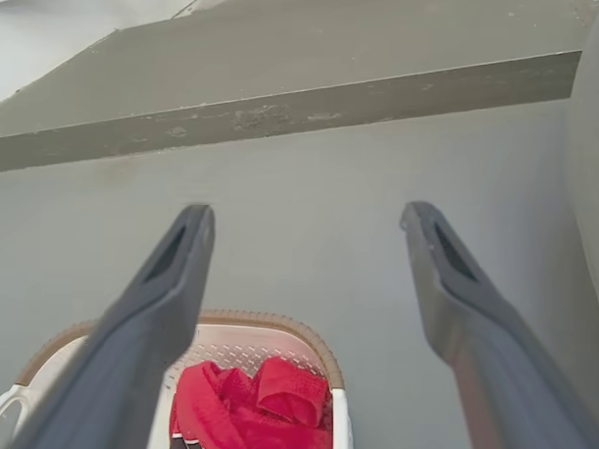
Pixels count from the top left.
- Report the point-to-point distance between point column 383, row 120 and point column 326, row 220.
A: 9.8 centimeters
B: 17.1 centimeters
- B: 17.1 centimeters
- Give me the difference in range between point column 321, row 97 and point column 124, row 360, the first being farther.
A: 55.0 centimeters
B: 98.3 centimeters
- A: 55.0 centimeters
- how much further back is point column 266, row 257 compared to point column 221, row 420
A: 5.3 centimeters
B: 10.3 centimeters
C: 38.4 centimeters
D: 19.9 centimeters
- D: 19.9 centimeters
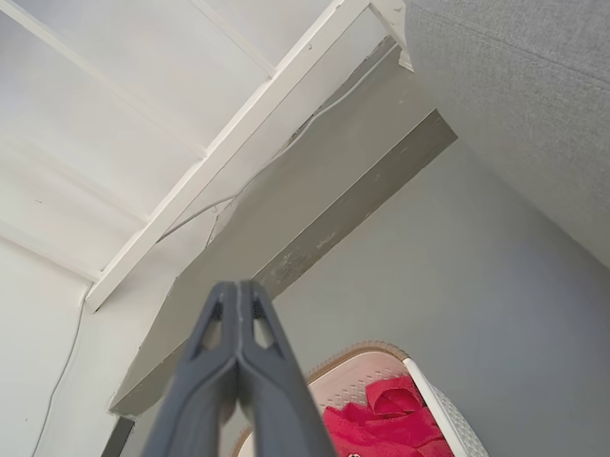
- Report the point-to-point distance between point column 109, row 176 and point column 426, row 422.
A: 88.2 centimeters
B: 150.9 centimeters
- A: 88.2 centimeters
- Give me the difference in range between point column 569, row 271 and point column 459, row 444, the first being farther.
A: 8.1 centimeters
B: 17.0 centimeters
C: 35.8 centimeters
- B: 17.0 centimeters
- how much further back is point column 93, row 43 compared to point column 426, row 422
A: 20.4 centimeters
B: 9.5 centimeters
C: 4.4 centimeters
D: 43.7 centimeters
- D: 43.7 centimeters
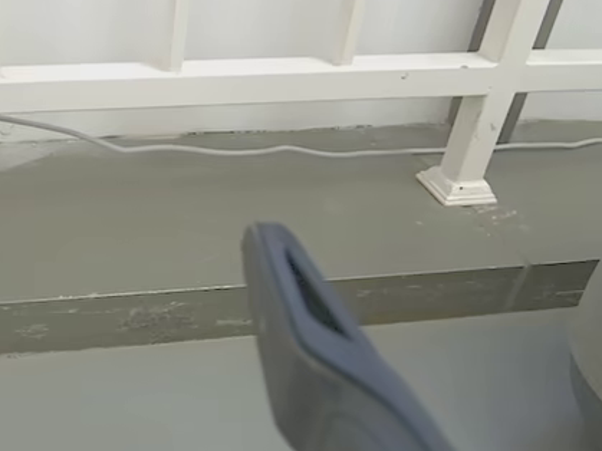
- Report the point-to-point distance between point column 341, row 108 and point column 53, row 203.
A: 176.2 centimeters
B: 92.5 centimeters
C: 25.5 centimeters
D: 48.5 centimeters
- D: 48.5 centimeters
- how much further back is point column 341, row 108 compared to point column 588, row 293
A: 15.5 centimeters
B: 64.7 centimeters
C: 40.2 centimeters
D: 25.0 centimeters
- C: 40.2 centimeters
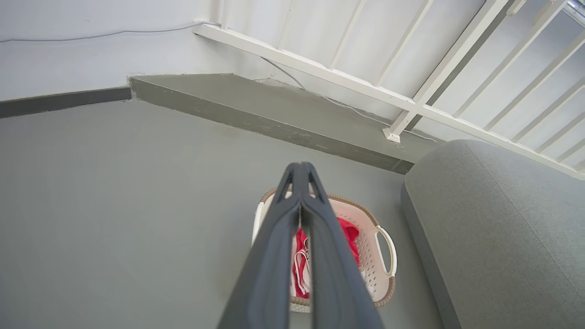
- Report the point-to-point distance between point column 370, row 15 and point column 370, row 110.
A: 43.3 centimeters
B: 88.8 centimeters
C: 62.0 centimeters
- A: 43.3 centimeters
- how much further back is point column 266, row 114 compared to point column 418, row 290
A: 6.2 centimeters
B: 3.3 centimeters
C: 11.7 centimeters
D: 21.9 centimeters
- D: 21.9 centimeters
